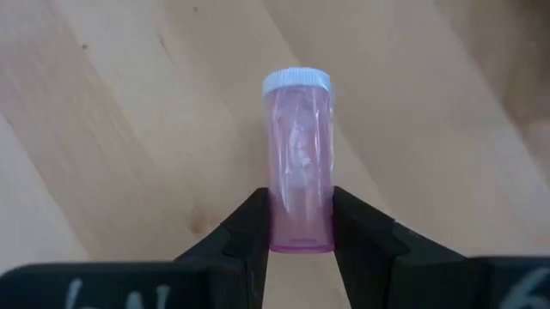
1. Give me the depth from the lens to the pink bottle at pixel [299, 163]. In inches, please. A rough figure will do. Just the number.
4
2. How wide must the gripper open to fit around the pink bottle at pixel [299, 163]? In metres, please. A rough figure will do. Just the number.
0.02
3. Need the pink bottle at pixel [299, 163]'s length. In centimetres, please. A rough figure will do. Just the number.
6
